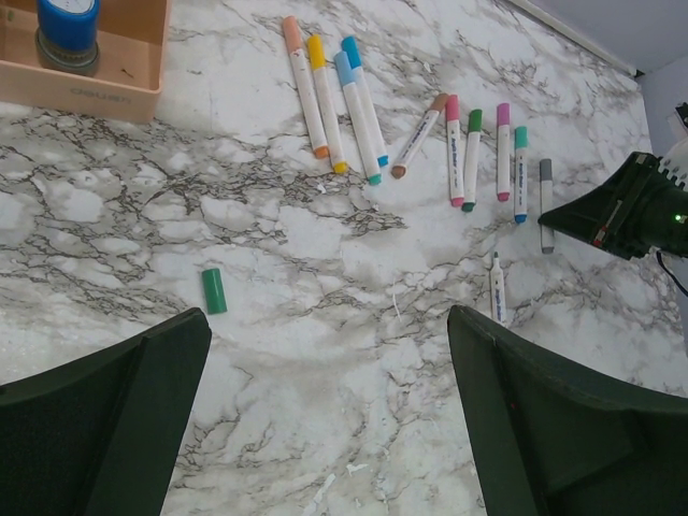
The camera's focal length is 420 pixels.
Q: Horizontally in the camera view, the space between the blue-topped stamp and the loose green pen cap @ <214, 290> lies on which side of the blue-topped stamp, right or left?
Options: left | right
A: right
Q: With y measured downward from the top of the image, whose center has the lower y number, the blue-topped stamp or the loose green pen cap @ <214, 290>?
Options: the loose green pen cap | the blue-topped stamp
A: the blue-topped stamp
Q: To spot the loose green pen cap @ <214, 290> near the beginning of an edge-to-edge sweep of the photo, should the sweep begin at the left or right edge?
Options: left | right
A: left
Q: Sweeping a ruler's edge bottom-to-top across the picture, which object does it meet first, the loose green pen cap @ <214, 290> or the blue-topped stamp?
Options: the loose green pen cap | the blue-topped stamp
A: the loose green pen cap
